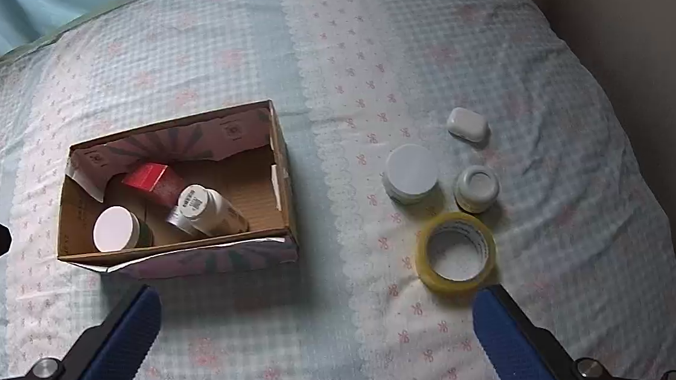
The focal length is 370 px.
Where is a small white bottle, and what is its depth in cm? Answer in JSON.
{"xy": [204, 207], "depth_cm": 38.4}
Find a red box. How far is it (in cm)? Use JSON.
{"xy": [157, 180], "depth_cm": 43.3}
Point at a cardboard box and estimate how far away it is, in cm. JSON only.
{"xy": [230, 150], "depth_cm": 50.9}
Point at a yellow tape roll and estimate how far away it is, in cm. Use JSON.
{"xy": [462, 259], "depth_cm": 43.0}
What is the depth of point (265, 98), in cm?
56.0
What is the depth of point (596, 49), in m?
0.603
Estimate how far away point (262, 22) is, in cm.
63.1
